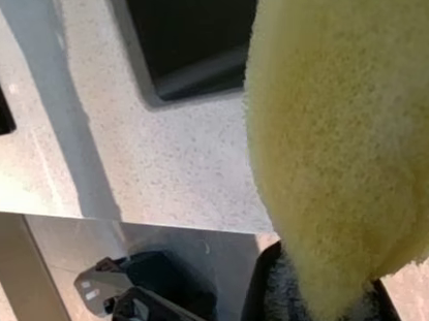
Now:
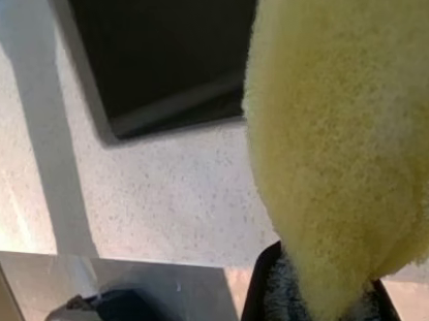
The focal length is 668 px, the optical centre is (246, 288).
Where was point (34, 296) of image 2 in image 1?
[63, 258]
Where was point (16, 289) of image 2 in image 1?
[45, 250]
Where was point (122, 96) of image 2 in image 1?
[166, 55]
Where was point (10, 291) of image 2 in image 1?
[39, 252]
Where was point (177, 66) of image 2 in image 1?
[222, 22]
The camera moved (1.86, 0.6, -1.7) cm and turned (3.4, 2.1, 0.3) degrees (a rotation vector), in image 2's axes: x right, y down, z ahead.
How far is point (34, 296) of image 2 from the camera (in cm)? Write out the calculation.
Same point in image 1: (63, 258)
Lens distortion: small
With the camera's turn undone = (63, 258) rotated by (-3.4, -2.1, -0.3) degrees = (37, 299)
Parallax in x = 37 - 34 = 3 px, too small to triangulate
Depth by eye: about 322.6 cm
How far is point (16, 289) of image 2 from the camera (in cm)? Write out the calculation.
Same point in image 1: (45, 250)
Lens distortion: small
With the camera's turn undone = (45, 250) rotated by (-3.4, -2.1, -0.3) degrees = (18, 291)
Parallax in x = 18 - 16 = 2 px, too small to triangulate
Depth by eye: about 336.1 cm
